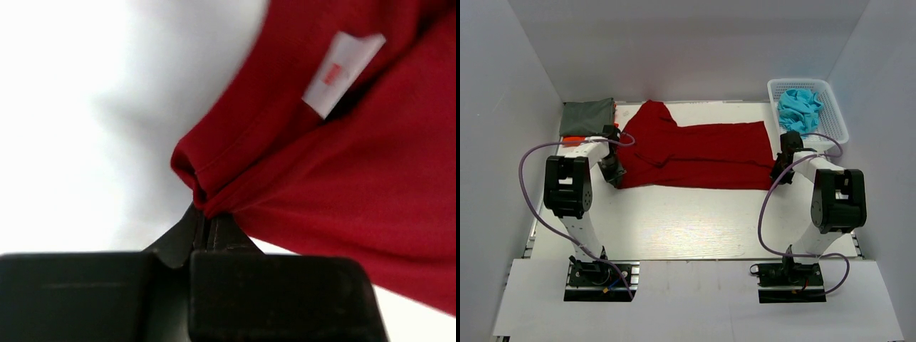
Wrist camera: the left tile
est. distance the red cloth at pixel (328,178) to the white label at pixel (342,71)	5 cm
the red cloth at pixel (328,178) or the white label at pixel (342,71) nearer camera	The white label
